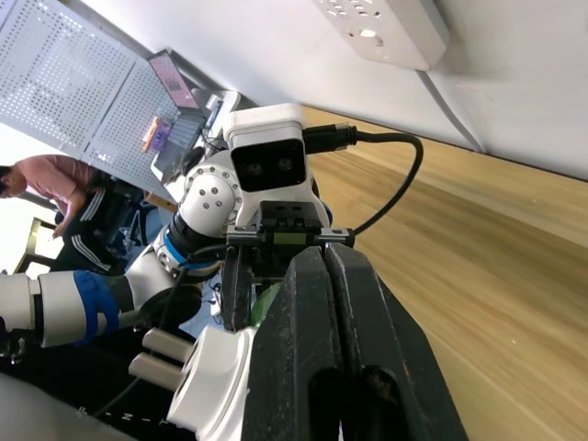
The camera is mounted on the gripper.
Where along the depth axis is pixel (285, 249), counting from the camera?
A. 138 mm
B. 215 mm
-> B. 215 mm
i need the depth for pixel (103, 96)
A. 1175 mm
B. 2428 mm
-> A. 1175 mm
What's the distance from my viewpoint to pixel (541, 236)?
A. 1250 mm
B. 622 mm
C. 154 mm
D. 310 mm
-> D. 310 mm
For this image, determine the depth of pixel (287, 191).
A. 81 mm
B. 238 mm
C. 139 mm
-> B. 238 mm
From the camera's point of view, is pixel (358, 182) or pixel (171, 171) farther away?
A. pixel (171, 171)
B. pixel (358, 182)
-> A. pixel (171, 171)
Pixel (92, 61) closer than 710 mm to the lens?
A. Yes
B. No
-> B. No
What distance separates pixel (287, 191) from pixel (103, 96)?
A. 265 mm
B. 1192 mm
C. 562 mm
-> B. 1192 mm
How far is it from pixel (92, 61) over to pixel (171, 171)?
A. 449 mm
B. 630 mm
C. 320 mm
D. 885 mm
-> A. 449 mm
